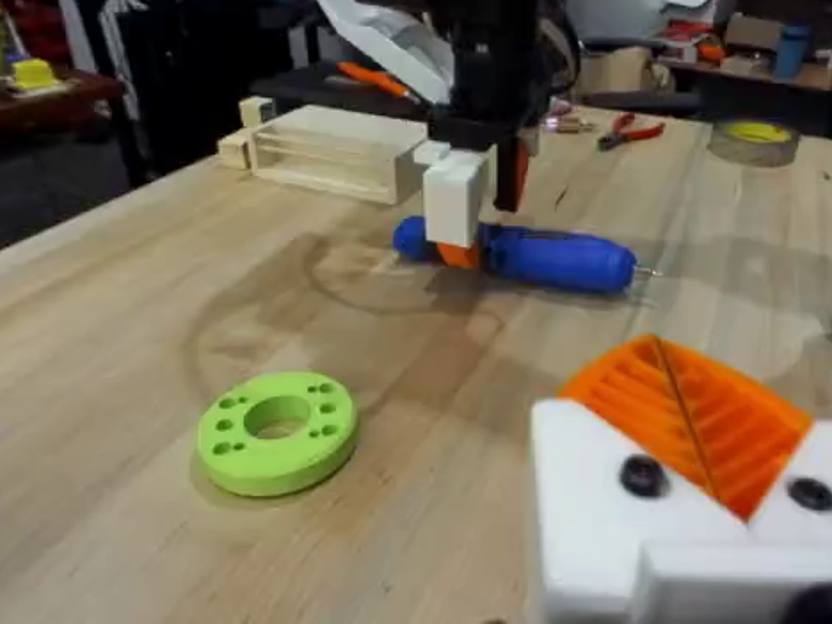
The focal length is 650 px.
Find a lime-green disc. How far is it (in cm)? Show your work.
Position in the image: (280, 425)
Endpoints: (198, 434), (354, 434)
Apparent size = 354 − 198 = 156 px
True size ≈ 8.7 cm
Depth = focal length × true size ÷ apparent size = 650 × 8.7 ÷ 156 = 36.2 cm
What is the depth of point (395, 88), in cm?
78.8
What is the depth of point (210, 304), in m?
0.508
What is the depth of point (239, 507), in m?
0.346
